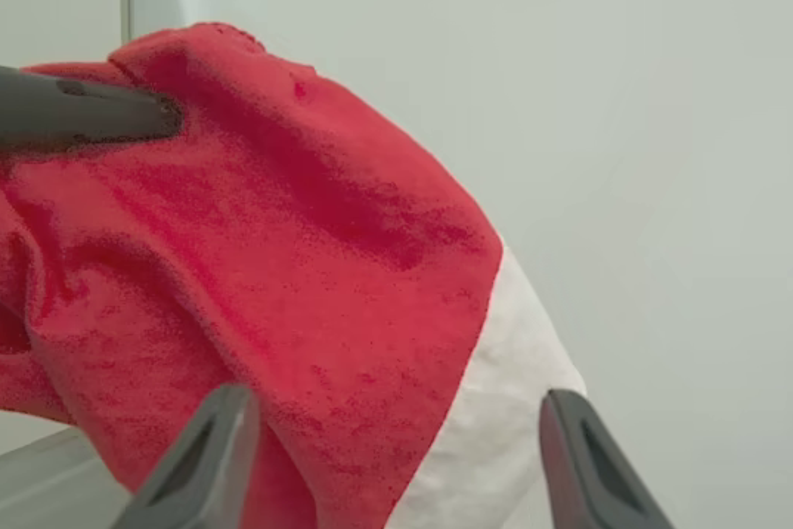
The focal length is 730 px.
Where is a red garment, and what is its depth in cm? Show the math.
Pixel: (262, 251)
Endpoints: (95, 444), (378, 114)
Apparent span = sqrt((378 - 95)**2 + (444 - 114)**2) = 435 px
Physical span ~ 9.9 cm
Depth = focal length * physical span / apparent span = 730 * 9.9 / 435 = 16.6 cm
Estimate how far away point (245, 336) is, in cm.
15.7
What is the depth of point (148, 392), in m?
0.161
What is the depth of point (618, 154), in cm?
67.6
